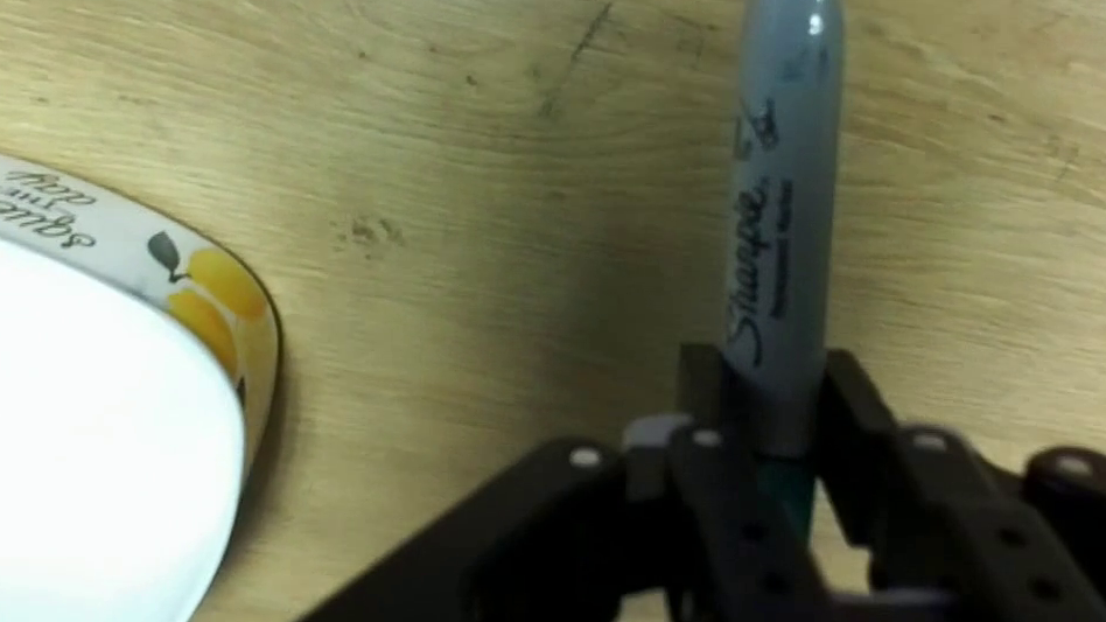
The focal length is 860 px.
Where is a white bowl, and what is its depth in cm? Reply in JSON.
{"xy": [30, 418], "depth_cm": 33.7}
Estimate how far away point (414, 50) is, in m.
0.280
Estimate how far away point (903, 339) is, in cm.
34.2
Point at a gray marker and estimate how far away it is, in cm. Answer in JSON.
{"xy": [791, 172], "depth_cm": 14.2}
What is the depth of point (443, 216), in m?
0.307
